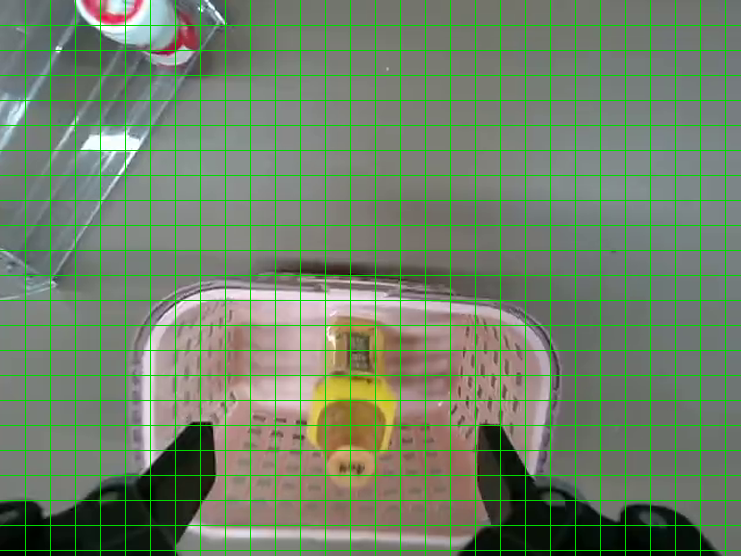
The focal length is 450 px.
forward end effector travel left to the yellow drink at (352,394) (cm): 15.0
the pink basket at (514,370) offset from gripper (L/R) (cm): right 11.8
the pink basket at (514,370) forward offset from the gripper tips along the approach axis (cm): 19.9
